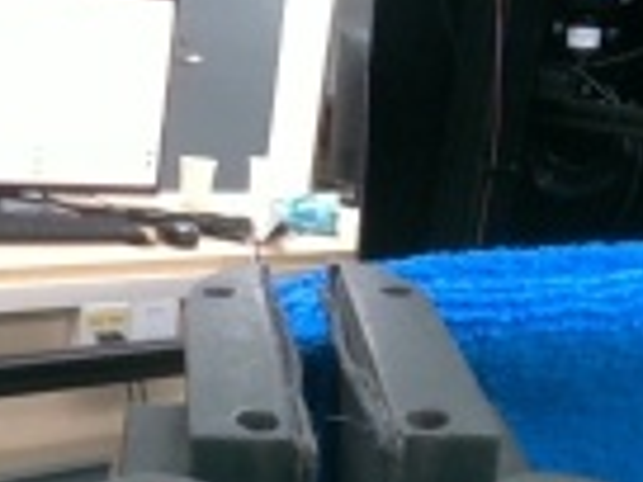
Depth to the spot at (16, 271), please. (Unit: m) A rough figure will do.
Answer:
About 1.4 m.
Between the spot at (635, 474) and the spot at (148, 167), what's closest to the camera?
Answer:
The spot at (635, 474).
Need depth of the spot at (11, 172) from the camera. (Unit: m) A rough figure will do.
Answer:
About 1.7 m.
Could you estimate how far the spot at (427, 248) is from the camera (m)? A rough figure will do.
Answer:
About 1.5 m.
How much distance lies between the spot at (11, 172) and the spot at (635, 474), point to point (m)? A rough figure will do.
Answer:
About 1.7 m.
